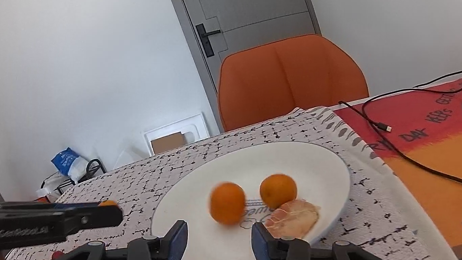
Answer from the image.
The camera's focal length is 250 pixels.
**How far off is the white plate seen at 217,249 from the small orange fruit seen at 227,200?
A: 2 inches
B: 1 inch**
A: 2 inches

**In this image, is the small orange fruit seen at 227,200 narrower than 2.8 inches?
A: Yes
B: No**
A: Yes

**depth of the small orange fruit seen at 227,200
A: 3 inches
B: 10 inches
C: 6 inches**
B: 10 inches

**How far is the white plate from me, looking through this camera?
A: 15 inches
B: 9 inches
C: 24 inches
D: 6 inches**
B: 9 inches

